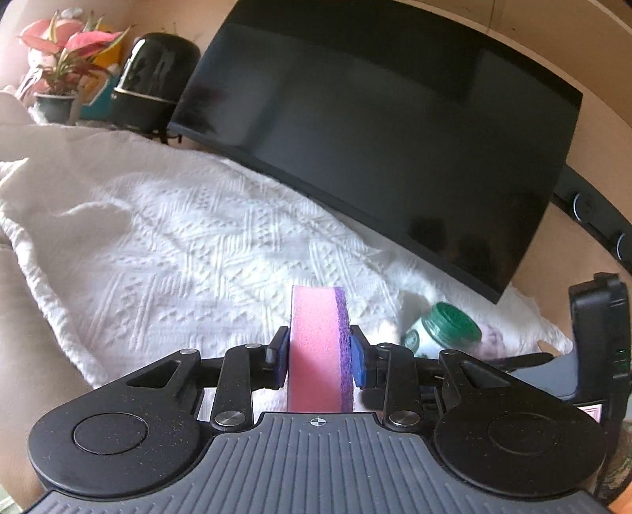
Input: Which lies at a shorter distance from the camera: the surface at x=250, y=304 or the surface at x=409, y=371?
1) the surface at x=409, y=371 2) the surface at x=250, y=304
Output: 1
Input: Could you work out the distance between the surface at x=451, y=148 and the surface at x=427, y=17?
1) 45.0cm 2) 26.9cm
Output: 2
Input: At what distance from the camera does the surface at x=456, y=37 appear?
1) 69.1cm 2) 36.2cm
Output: 2
